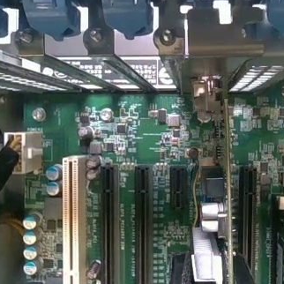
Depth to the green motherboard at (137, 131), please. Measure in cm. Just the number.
21.1

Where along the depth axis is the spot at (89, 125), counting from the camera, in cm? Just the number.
21.6

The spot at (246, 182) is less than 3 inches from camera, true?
No

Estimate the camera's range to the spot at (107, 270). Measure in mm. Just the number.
216

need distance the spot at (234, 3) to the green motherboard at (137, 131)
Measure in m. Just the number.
0.127

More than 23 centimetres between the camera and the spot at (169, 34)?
No

